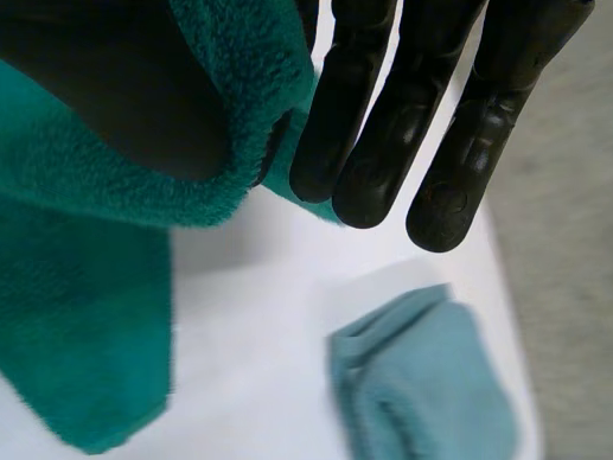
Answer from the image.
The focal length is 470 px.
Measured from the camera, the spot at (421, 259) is 21.8in away.
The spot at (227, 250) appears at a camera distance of 13.9in.
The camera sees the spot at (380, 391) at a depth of 13.9in.
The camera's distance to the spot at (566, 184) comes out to 26.0in.
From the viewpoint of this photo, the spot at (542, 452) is 28.1in away.
